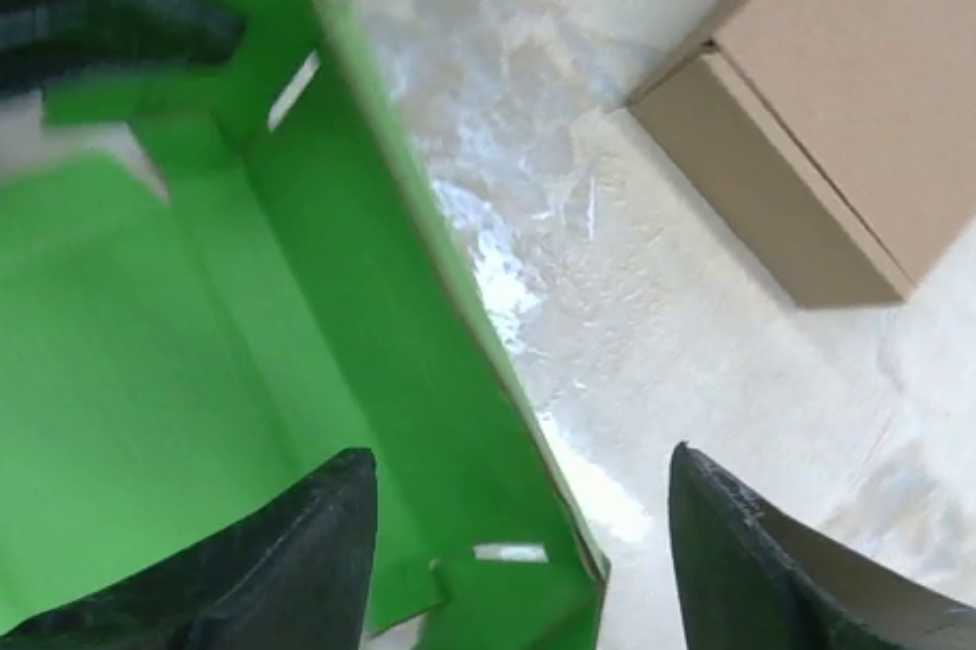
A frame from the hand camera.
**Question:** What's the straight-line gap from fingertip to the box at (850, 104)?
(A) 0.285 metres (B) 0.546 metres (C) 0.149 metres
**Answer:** C

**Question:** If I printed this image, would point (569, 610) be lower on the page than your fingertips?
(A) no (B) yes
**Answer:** B

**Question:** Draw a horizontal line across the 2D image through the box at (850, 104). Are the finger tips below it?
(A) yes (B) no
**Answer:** A

